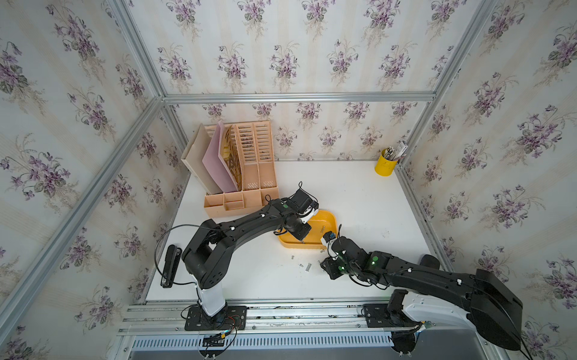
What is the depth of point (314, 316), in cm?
76.3
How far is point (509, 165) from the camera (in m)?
0.70
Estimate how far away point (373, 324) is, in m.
0.73
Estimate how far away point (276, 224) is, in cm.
60.5
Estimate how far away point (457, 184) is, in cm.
89.5
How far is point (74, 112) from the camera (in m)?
0.60
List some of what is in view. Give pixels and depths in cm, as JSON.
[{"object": "pens in cup", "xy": [395, 154], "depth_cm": 109.2}, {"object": "yellow pen holder cup", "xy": [384, 166], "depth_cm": 111.5}, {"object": "white slotted cable duct", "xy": [136, 345], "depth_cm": 70.1}, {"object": "beige folder", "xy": [194, 155], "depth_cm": 84.8}, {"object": "pink folder", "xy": [219, 174], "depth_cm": 95.1}]
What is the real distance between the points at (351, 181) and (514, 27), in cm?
76.6
